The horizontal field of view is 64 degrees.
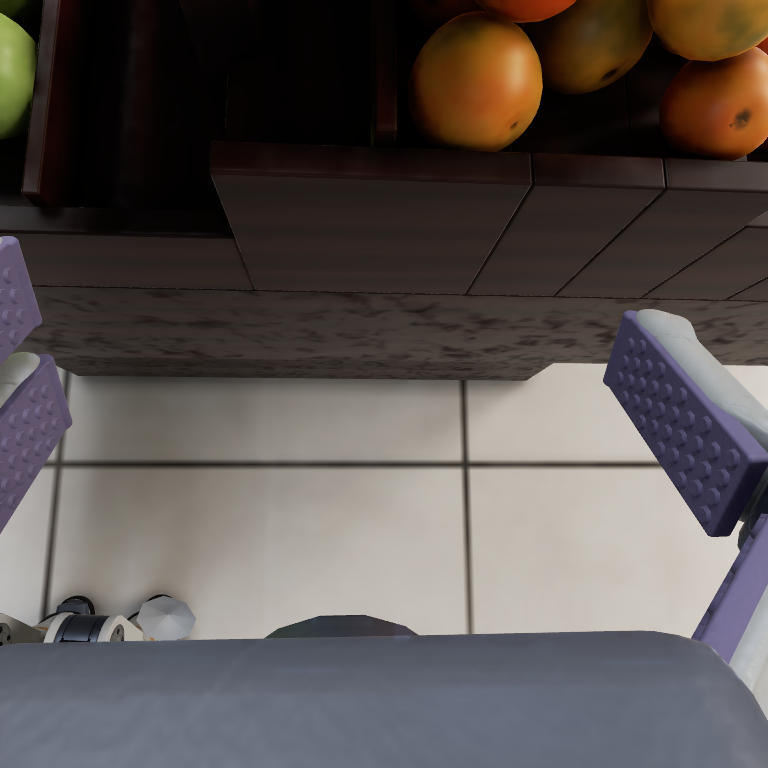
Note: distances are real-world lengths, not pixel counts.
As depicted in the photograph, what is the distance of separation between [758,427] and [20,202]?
49.6cm

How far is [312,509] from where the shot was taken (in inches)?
53.00

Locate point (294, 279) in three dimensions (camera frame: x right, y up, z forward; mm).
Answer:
(-72, 84, 494)

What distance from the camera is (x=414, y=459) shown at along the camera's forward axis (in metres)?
1.383

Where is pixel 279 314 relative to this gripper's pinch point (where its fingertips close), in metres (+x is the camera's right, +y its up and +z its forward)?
(-0.090, 0.057, 0.454)

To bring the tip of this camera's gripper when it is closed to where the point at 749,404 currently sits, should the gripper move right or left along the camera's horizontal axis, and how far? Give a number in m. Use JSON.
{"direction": "right", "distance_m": 0.071}

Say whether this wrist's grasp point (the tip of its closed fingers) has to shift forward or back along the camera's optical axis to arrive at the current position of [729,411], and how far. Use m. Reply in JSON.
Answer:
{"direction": "back", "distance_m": 0.031}

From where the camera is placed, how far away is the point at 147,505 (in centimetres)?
132.2

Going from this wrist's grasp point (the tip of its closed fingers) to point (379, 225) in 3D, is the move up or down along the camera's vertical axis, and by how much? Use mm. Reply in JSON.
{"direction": "up", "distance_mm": 94}

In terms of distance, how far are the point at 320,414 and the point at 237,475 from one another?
0.740 feet

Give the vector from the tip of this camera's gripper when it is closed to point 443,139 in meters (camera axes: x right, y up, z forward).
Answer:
(0.043, 0.129, 0.213)

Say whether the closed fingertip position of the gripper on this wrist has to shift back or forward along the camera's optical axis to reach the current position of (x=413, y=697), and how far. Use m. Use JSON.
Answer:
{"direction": "back", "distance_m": 0.111}

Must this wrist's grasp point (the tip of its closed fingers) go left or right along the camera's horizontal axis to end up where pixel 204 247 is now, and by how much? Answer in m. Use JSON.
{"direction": "left", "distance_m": 0.117}

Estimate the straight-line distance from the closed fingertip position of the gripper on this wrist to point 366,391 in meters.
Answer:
1.273

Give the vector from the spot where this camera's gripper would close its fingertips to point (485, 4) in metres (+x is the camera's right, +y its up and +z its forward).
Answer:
(0.062, 0.189, 0.188)

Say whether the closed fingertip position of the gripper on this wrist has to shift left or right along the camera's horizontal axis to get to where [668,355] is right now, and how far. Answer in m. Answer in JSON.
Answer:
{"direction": "right", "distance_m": 0.063}

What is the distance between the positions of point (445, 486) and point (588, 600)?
1.312ft

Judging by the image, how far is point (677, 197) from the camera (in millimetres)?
362

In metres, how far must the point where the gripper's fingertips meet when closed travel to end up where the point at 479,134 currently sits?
0.249

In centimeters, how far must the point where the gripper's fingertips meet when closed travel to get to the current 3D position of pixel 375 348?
58.7
